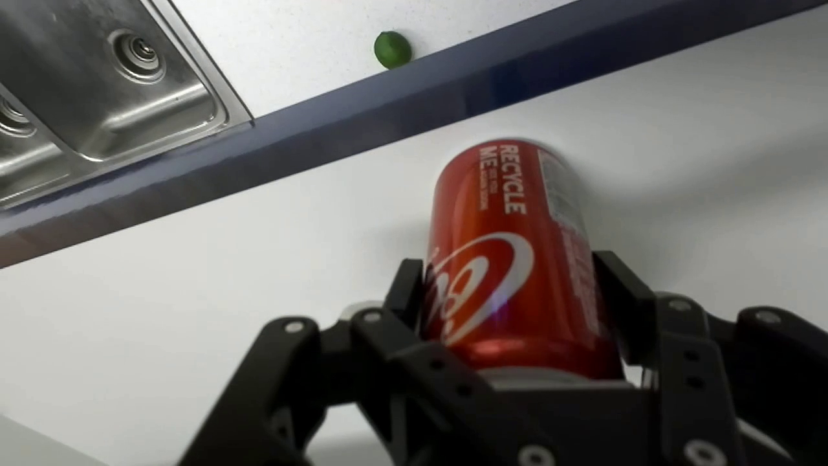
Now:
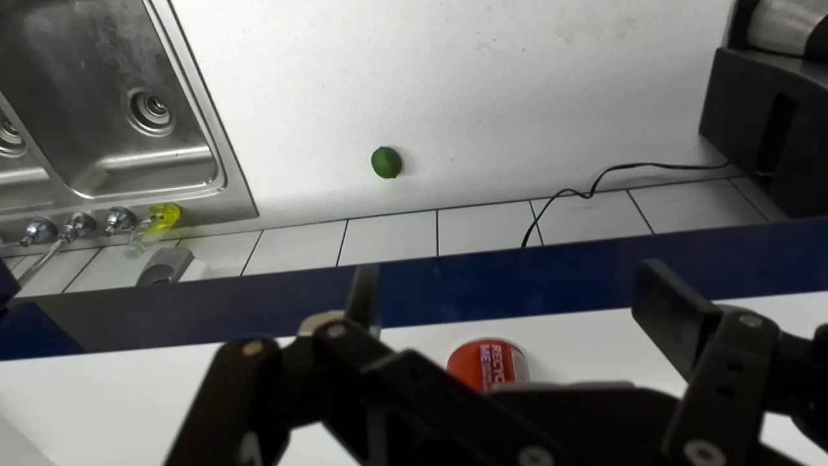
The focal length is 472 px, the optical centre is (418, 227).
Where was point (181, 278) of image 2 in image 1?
hidden
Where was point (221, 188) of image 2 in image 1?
[224, 124]
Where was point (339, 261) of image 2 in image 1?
hidden
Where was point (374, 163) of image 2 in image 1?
[378, 54]
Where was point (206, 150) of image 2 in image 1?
[201, 86]
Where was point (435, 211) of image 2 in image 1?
hidden
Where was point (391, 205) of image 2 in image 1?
hidden
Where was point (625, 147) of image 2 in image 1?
out of view
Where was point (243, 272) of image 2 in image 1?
hidden
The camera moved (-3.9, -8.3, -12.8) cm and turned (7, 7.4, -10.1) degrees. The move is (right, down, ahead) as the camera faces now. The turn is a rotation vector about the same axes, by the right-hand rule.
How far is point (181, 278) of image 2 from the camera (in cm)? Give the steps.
Same point in image 1: hidden, so can't triangulate
Depth ≈ 82.8 cm
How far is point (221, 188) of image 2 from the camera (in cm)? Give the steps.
Same point in image 1: (224, 124)
Lens distortion: small
Without the rotation = (224, 124) rotated by (-7, -7.4, 10.1) degrees = (172, 140)
Disparity in x = 172 - 221 = -49 px
Pixels from centre = 172 - 418 = -246 px
Depth = (focal length * move right - pixels from centre * move ahead) / disparity = (472 * (-3.9) - (-246) * (-12.8)) / (-49) = (-1840.8 - 3148.8) / (-49) = -4989.6 / (-49) = 101.8 cm
